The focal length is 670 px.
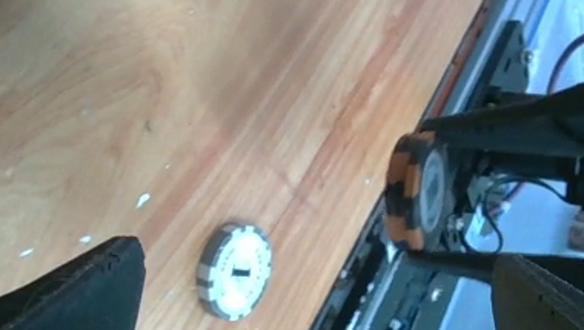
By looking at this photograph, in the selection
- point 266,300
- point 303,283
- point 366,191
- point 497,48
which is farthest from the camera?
point 497,48

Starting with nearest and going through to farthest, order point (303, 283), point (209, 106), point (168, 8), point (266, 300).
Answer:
point (168, 8)
point (209, 106)
point (266, 300)
point (303, 283)

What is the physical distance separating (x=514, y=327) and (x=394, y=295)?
29.9 cm

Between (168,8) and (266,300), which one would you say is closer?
(168,8)

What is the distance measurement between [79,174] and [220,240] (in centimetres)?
7.2

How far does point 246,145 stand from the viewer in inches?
11.00

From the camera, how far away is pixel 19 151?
19.4cm

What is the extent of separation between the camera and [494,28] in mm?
507

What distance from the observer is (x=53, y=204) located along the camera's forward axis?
20.6 centimetres

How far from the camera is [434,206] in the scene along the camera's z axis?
0.21 m

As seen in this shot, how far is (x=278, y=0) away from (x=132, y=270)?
173 millimetres

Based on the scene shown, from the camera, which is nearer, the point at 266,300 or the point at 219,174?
the point at 219,174

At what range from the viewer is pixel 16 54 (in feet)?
0.62

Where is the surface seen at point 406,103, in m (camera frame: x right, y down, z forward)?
(0.069, -0.037, 0.399)

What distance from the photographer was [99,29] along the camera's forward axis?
0.693 ft

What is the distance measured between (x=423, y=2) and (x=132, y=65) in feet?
0.76

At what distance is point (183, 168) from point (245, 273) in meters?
0.06

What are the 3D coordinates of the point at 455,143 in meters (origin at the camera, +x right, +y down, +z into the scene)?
(0.056, -0.007, 0.224)

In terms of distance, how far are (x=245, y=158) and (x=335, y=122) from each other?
0.07 meters

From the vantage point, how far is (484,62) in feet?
1.63

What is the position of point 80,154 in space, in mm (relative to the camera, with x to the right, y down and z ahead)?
(-66, -3, 211)

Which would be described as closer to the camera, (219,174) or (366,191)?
(219,174)

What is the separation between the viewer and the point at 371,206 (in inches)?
14.95
